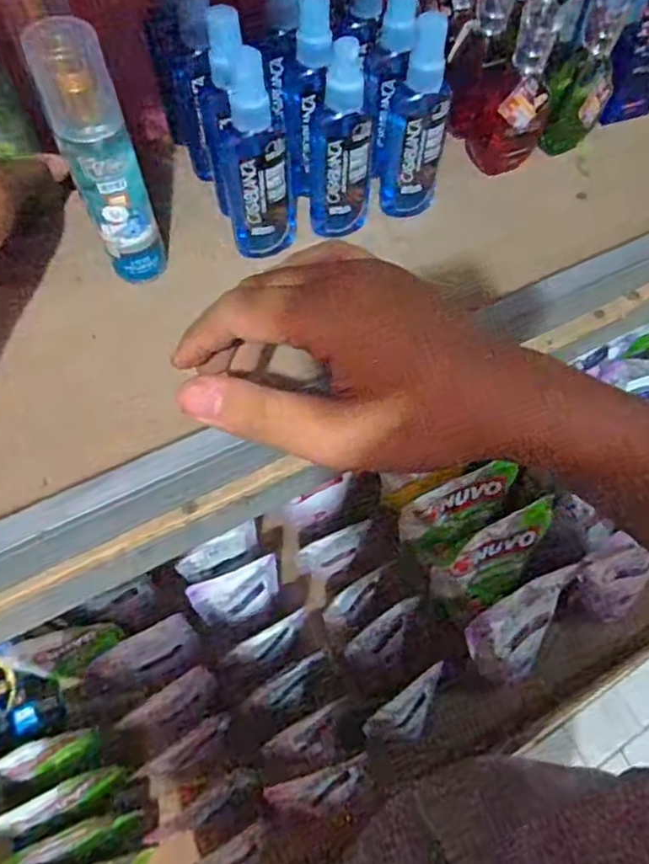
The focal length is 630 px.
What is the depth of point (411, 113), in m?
0.42
